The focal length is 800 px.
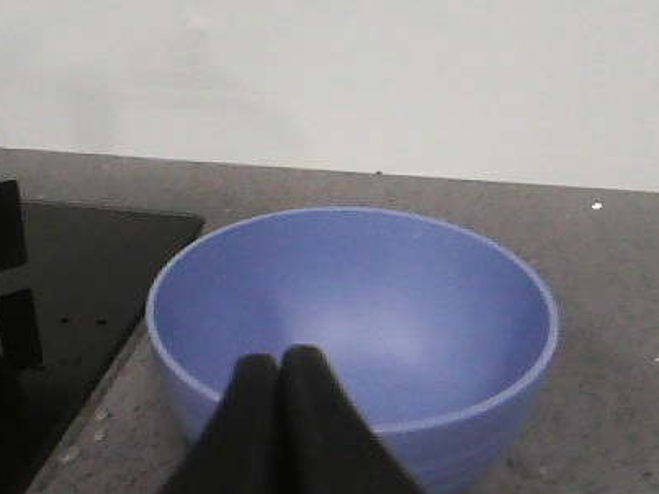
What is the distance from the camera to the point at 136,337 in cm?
39.8

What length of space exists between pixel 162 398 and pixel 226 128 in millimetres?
297

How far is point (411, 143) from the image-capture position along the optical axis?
1.963 ft

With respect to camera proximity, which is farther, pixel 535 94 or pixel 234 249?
pixel 535 94

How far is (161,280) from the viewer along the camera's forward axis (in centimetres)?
30.8

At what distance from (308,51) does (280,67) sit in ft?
0.081

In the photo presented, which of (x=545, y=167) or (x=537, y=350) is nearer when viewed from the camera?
(x=537, y=350)

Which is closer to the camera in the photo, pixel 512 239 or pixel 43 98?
pixel 512 239

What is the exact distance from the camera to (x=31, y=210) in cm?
51.3

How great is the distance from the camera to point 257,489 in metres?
0.079

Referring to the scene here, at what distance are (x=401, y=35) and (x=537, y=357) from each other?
34.0cm

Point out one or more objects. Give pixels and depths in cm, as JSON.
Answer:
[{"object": "blue bowl", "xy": [355, 332], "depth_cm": 36.5}]

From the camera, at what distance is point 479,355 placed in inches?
12.91

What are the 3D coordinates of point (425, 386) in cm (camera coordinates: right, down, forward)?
(4.0, 5.9, 34.5)

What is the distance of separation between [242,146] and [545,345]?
386 mm

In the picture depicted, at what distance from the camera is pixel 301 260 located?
14.24 inches

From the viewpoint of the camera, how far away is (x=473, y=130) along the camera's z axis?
0.587 meters

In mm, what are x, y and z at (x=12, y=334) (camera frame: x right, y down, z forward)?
(-156, 43, 391)
